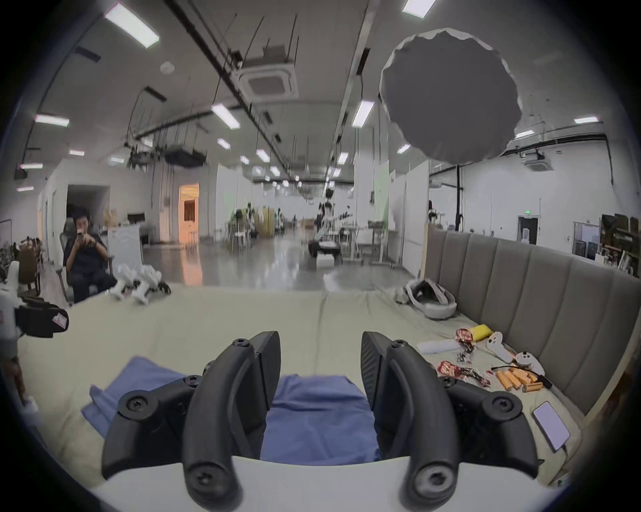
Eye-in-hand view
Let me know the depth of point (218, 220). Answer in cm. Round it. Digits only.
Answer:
625
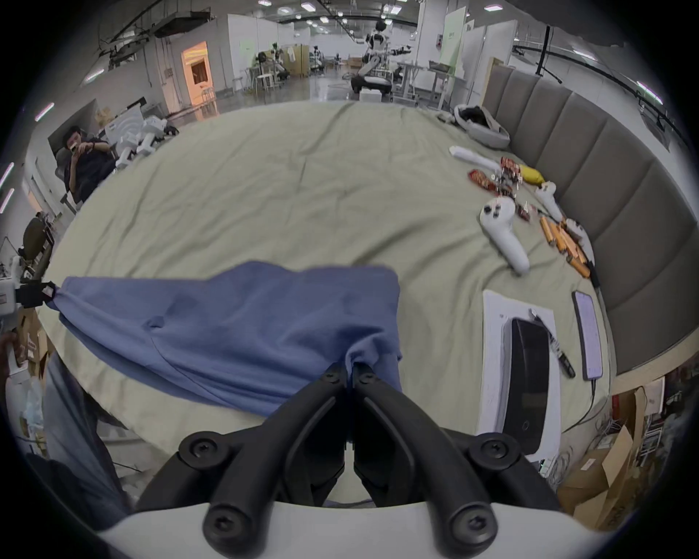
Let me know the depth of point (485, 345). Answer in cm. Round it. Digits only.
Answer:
19
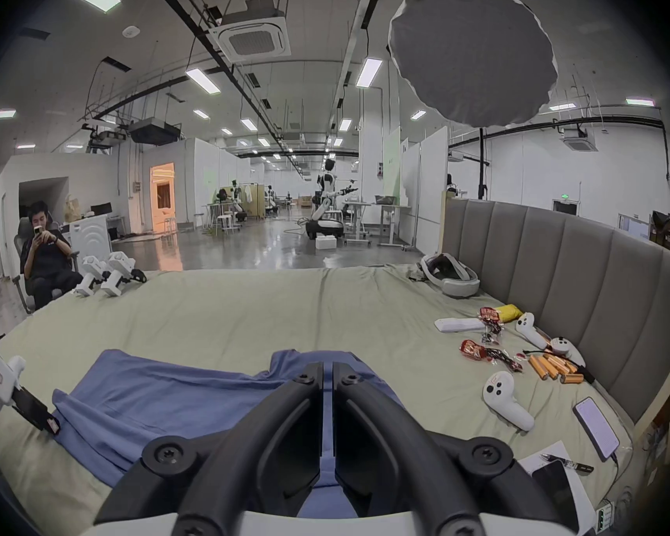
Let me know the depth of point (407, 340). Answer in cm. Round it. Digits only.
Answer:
49
